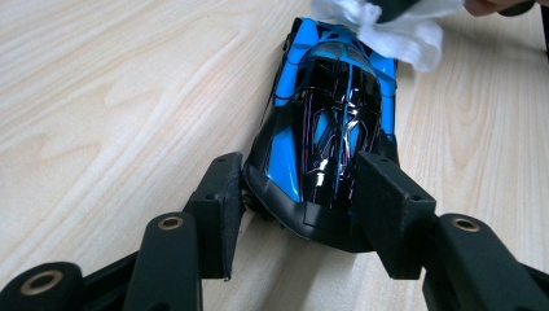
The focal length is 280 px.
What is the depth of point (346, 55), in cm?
12.8
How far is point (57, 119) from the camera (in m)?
0.130
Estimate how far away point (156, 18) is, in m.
0.179
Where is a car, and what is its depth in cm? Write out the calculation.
Location: (328, 121)
Edges: (266, 112), (396, 156)
Apparent span = √((396 − 266)² + (156 − 112)²) = 137 px
Real span ≈ 5.5 cm
Distance = focal length × real span ÷ apparent span = 280 × 5.5 ÷ 137 = 11.2 cm
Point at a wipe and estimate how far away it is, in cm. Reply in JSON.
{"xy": [404, 39], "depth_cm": 16.9}
